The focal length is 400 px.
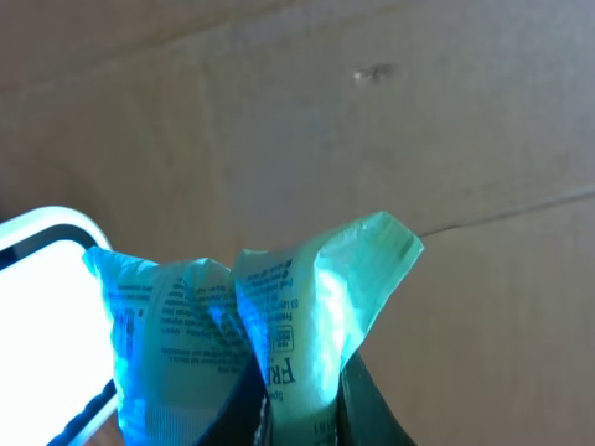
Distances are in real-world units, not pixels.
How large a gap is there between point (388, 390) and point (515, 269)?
0.12 metres

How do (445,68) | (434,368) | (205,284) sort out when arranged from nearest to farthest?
(205,284) → (445,68) → (434,368)

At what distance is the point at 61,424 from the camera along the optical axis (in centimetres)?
14.7

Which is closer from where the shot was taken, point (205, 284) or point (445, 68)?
point (205, 284)

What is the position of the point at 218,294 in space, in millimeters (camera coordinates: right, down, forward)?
(-19, 18, 100)

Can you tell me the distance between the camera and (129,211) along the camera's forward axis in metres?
0.25

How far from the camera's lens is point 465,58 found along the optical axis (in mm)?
220

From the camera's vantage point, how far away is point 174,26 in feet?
0.71

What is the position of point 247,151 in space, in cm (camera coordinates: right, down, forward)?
(-3.0, -4.2, 24.0)

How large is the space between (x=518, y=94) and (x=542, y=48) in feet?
0.08

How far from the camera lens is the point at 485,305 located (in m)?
0.27

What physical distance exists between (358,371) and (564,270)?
0.24 m

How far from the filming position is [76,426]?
15.1 cm

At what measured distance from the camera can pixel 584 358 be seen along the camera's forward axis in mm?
280

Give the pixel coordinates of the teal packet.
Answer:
(284, 311)

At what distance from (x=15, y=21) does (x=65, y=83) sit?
1.48 inches

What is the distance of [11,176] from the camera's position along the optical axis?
24.2 cm

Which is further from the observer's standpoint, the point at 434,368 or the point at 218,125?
the point at 434,368
